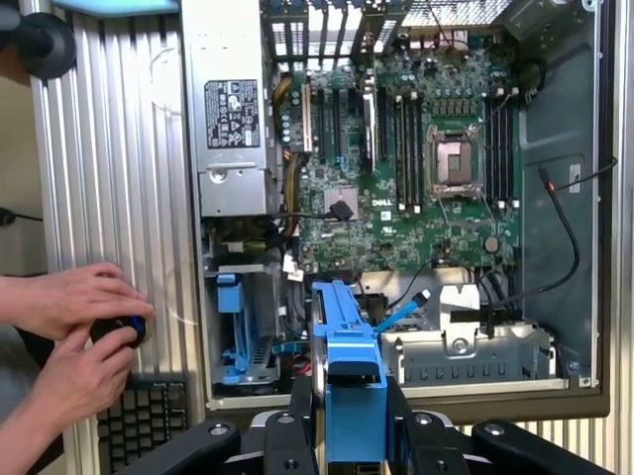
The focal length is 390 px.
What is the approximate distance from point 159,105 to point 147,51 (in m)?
0.074

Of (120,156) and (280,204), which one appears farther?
(120,156)

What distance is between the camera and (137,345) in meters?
0.528

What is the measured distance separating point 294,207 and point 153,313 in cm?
26.3

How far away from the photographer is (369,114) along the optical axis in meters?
0.452

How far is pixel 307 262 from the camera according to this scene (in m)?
0.534

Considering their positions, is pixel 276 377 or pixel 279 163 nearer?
pixel 276 377

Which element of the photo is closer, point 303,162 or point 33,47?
point 303,162

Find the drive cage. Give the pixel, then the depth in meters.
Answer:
(467, 351), 0.464 meters

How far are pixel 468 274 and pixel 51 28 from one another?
0.660m

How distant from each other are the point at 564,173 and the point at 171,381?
22.37 inches

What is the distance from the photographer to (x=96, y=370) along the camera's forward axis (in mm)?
460

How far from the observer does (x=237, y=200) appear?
14.92 inches

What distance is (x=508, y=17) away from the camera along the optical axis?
1.479 feet

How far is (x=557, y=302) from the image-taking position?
457mm

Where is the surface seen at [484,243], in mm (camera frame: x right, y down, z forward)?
(233, 3, 537)

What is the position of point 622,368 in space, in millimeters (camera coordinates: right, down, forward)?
(464, 192, 584)

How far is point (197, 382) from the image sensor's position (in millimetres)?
563
